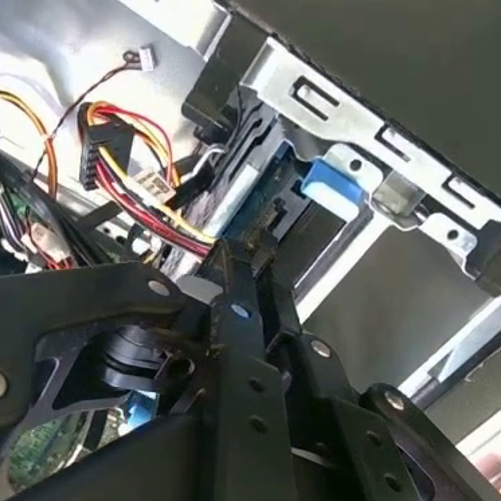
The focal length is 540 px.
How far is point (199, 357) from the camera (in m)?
0.11
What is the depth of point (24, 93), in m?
0.29
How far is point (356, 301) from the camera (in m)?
0.28
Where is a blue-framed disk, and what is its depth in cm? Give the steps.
Location: (337, 180)
Endpoints: (307, 173), (363, 210)
Size in the image = sqrt((363 - 307)^2 + (210 - 173)^2) = 67 px
Real size ≈ 1.8 cm
Depth = focal length * real size / size in the image = 540 * 1.8 / 67 = 14.5 cm
